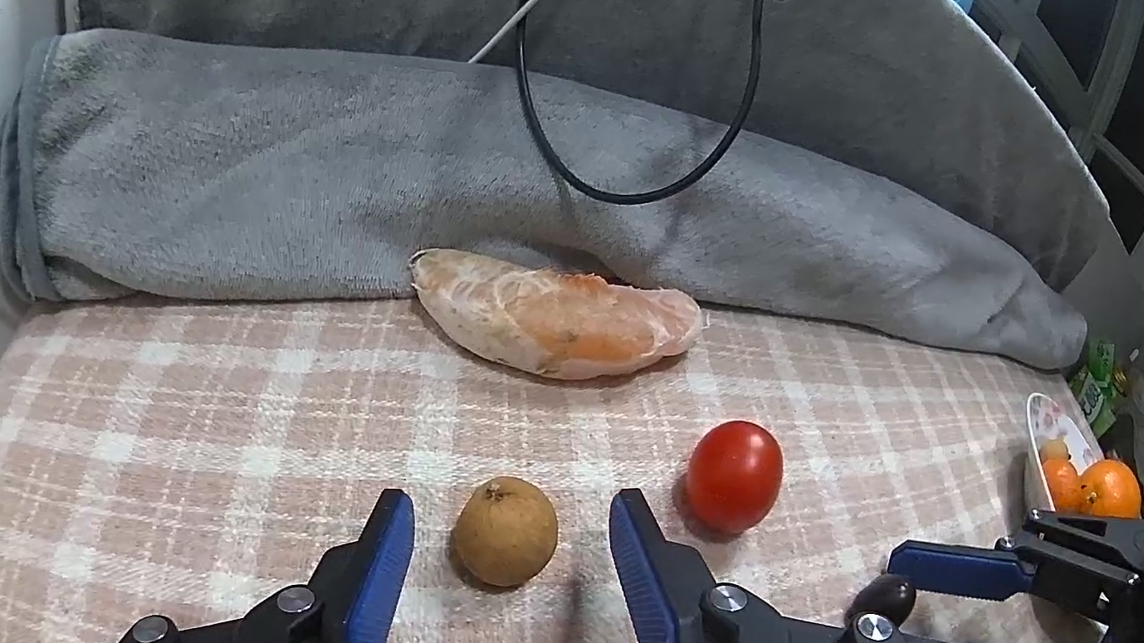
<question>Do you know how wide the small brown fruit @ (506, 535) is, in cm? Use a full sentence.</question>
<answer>The small brown fruit @ (506, 535) is roughly 2.4 cm across.</answer>
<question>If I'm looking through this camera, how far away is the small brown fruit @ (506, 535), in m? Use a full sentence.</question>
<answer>The small brown fruit @ (506, 535) sits 0.112 m from the camera.</answer>
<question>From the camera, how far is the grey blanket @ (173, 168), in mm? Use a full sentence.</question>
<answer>The grey blanket @ (173, 168) is at a depth of 139 mm.</answer>
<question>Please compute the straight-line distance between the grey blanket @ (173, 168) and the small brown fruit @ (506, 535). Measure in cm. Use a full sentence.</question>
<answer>distance from the grey blanket @ (173, 168) to the small brown fruit @ (506, 535) is roughly 16.1 cm</answer>
